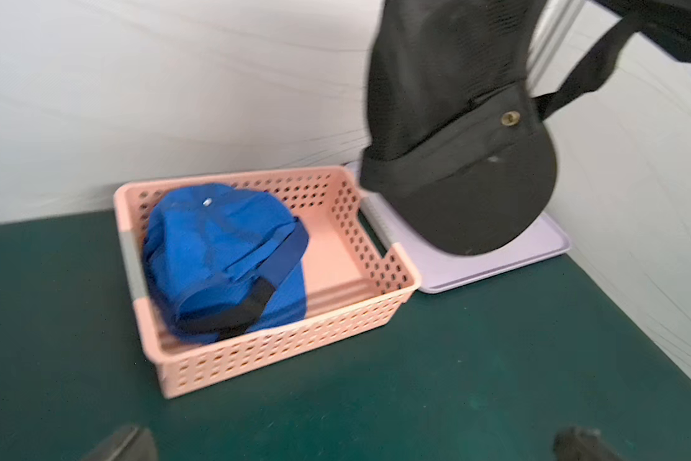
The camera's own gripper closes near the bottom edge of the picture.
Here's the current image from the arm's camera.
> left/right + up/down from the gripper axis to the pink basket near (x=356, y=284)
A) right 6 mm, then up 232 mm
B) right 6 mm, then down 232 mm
B
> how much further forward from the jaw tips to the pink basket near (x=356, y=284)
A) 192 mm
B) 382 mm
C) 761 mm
B
